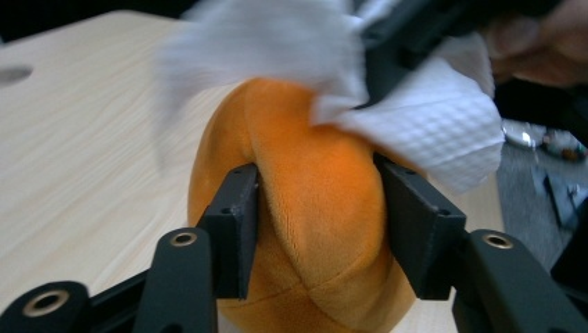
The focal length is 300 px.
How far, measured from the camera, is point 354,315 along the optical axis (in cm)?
8.5

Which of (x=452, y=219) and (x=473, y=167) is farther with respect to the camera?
(x=473, y=167)

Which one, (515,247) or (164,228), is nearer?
(515,247)

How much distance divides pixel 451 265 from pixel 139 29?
0.534 m

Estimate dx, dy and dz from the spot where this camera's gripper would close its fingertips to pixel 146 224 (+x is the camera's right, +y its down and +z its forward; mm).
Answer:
(-109, 31, 88)

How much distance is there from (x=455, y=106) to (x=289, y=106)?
0.177 feet

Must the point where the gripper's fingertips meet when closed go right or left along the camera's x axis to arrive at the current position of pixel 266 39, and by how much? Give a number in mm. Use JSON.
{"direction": "left", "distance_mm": 17}

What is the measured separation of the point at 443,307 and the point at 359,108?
13.8 centimetres

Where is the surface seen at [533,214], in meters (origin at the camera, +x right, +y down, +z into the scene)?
(0.922, 0.184, 1.151)

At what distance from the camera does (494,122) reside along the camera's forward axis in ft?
0.322

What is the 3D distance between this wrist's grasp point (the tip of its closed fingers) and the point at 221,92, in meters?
0.254

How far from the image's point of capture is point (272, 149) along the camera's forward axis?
89 millimetres

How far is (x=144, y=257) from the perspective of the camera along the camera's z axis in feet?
0.603

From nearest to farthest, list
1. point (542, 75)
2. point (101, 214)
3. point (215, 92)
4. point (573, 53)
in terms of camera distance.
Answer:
point (573, 53) → point (542, 75) → point (101, 214) → point (215, 92)

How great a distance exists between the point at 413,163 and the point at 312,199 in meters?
0.035

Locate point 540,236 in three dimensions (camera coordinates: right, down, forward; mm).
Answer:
(887, 251, 1075)

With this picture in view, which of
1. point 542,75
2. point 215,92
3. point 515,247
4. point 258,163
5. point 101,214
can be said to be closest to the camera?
point 515,247

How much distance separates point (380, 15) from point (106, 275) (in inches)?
7.60

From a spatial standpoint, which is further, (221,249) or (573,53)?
(573,53)

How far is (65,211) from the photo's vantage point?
0.677ft

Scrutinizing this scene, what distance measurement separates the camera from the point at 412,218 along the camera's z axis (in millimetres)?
78

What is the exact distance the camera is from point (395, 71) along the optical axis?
89mm

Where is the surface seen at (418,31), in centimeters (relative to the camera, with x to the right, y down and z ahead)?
(3.5, -3.8, 8.5)

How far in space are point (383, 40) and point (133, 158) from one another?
0.231 metres

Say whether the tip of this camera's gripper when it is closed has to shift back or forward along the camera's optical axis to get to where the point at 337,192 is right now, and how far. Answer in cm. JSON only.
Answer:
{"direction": "back", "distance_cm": 3.0}

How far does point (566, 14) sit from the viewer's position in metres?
0.112

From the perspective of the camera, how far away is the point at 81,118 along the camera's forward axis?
285mm
